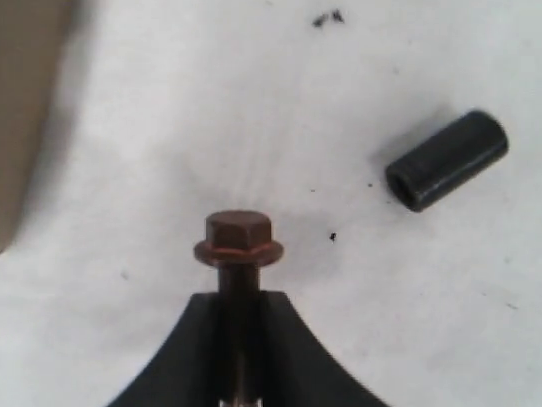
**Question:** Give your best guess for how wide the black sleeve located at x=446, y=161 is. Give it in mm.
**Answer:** To fit around the black sleeve located at x=446, y=161, the fingers should spread 17 mm.

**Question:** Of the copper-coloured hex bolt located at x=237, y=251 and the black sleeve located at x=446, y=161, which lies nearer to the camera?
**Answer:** Measured from the camera, the closer of the copper-coloured hex bolt located at x=237, y=251 and the black sleeve located at x=446, y=161 is the copper-coloured hex bolt.

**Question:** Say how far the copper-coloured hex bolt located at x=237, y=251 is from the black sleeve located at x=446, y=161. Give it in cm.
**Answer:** The 3D distance between the copper-coloured hex bolt located at x=237, y=251 and the black sleeve located at x=446, y=161 comes to 7.7 cm.

